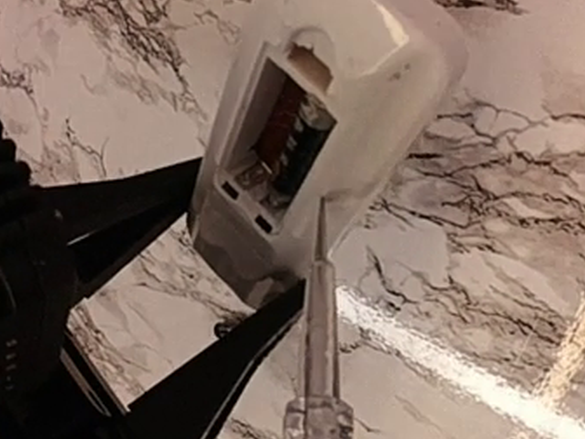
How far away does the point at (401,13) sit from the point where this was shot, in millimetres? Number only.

106

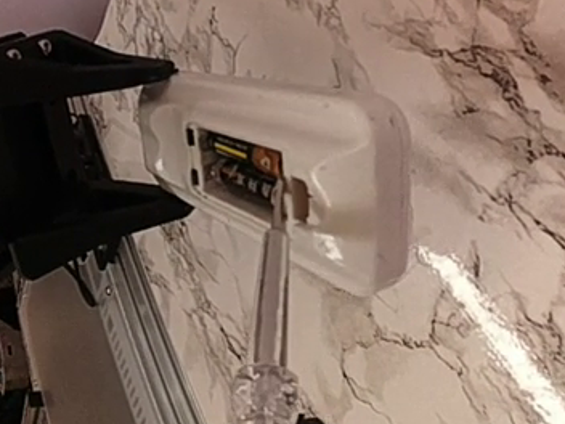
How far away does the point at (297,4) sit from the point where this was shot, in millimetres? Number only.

309

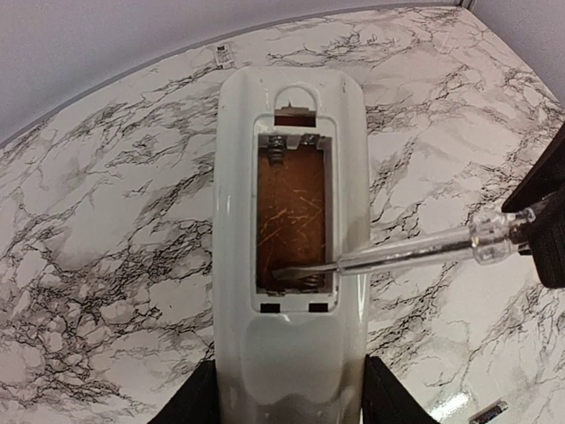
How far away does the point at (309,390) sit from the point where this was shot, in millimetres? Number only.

78

